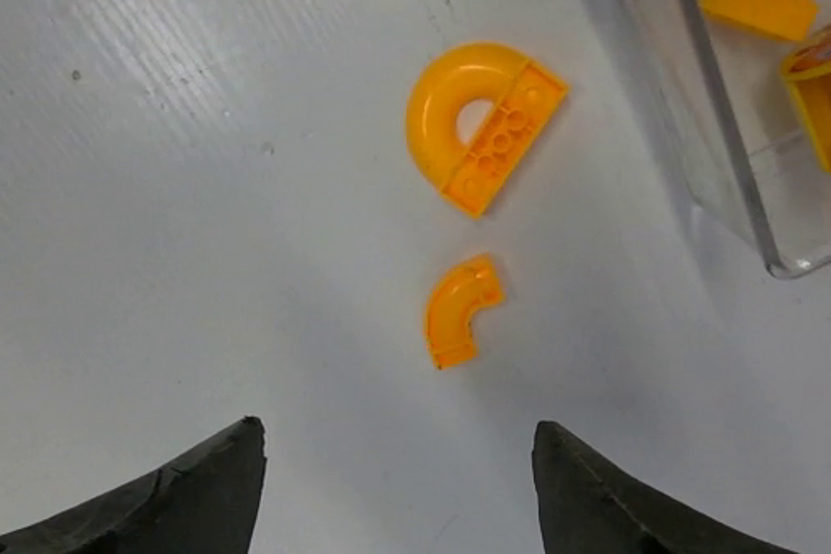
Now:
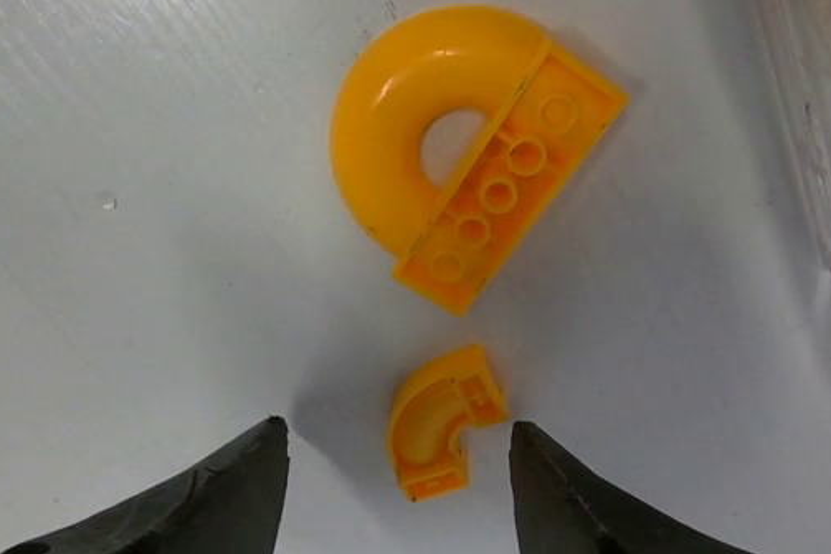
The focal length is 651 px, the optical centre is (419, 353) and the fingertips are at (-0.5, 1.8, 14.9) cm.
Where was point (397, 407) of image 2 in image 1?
[433, 293]
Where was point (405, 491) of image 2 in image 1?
[433, 359]
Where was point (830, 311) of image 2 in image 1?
[701, 233]
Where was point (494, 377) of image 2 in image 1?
[497, 279]
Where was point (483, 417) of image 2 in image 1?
[491, 302]
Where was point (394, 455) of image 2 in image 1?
[428, 330]
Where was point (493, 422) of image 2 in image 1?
[498, 305]
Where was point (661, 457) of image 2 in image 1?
[607, 344]
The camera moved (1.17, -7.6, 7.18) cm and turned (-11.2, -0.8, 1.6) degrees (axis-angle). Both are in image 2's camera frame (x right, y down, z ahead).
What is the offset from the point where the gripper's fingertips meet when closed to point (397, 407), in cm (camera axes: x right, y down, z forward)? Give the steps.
Same point in image 1: (433, 293)
Lens distortion: small
Corrected for the turn = (433, 293) rotated by (11.2, 0.8, -1.6) degrees = (439, 160)
Parallax in y = 160 - 407 = -247 px
Pixels from centre = 160 - 353 = -193 px
Depth = (focal length * move down - pixels from centre * move ahead) / parallax = (651 * (-7.6) - (-193) * 7.18) / (-247) = (-4947.6 - (-1385.74)) / (-247) = -3561.86 / (-247) = 14.4 cm
Right of the camera = (x - centre x) * depth / focal length = (397 - 419) * 14.4 / 651 = -0.5 cm
Down from the camera = (y - centre y) * depth / focal length = (407 - 353) * 14.4 / 651 = 1.2 cm
Offset = (right, down, depth) - fingertips = (-0.5, 1.2, 14.4) - (-0.5, 1.8, 14.9) = (0.0, -0.6, -0.5) cm
Would the fingertips close on that exact spot? yes
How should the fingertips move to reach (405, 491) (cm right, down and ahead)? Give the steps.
Same point in image 1: (433, 359)
Lens distortion: small
Corrected for the turn = (433, 359) rotated by (11.2, 0.8, -1.6) degrees = (441, 230)
Parallax in y = 230 - 491 = -261 px
Pixels from centre = 230 - 353 = -123 px
Depth = (focal length * move down - pixels from centre * move ahead) / parallax = (651 * (-7.6) - (-123) * 7.18) / (-261) = (-4947.6 - (-883.14)) / (-261) = -4064.46 / (-261) = 15.6 cm
Right of the camera = (x - centre x) * depth / focal length = (405 - 419) * 15.6 / 651 = -0.3 cm
Down from the camera = (y - centre y) * depth / focal length = (491 - 353) * 15.6 / 651 = 3.3 cm
Offset = (right, down, depth) - fingertips = (-0.3, 3.3, 15.6) - (-0.5, 1.8, 14.9) = (0.2, 1.5, 0.7) cm
Would the fingertips close on that exact spot? maybe
